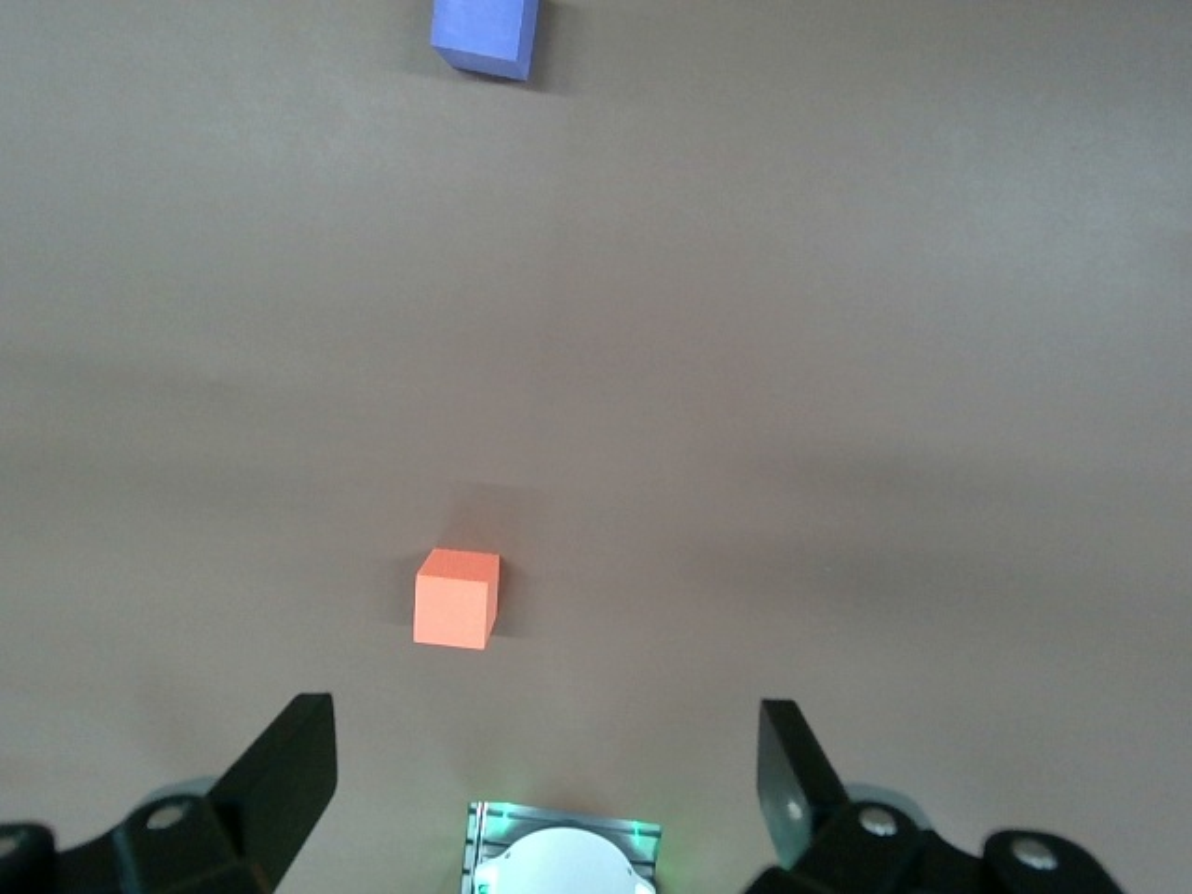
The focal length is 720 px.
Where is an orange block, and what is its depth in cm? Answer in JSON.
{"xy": [457, 596], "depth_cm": 59.3}
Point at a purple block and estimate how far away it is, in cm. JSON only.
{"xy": [488, 30], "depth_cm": 47.7}
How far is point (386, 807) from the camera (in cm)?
72.4
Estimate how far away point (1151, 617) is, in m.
0.647
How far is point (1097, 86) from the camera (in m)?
0.533
